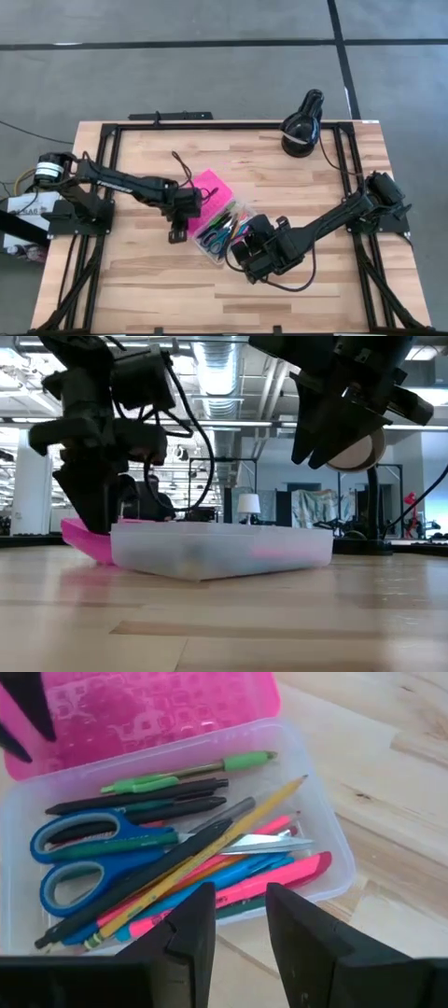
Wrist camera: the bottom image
The Euclidean distance from the gripper fingertips to the supply box at (315, 891) is 11.8 centimeters.
